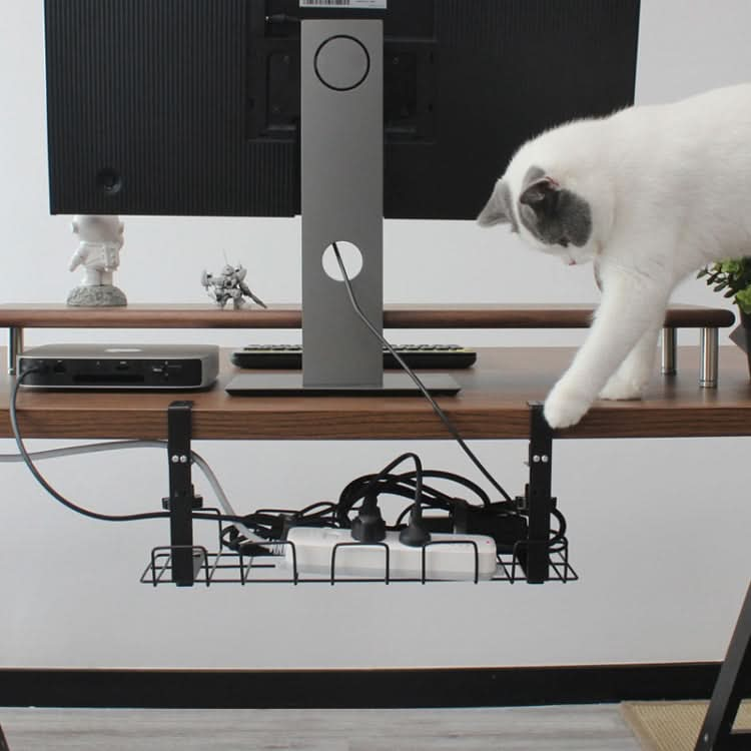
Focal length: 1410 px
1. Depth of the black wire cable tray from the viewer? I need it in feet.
4.6
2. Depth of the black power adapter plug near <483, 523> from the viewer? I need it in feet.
4.6
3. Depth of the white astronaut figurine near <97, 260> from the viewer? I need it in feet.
5.6
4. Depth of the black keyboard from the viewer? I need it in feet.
5.2
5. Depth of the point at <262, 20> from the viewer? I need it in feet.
4.5
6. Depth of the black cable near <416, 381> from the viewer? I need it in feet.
4.4
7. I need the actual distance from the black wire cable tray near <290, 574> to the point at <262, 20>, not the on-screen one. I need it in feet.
1.8
